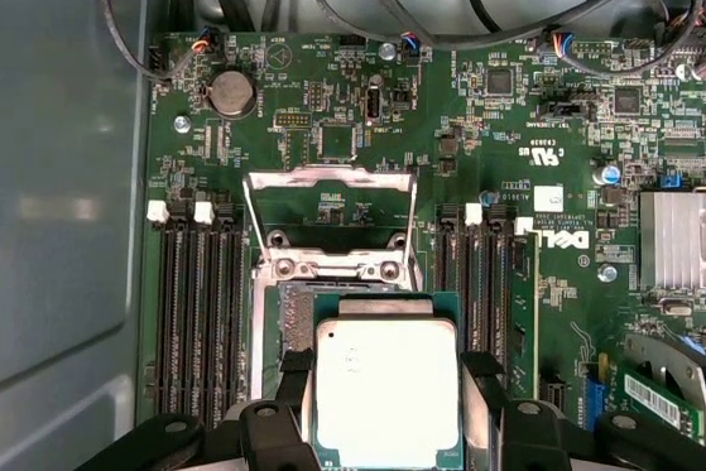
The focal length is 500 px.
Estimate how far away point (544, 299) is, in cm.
22.3
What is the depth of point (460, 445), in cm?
13.0
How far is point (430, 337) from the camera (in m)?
0.136
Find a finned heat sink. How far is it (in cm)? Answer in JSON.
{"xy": [699, 239], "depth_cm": 21.0}
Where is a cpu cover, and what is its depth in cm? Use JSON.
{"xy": [329, 196], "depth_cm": 22.8}
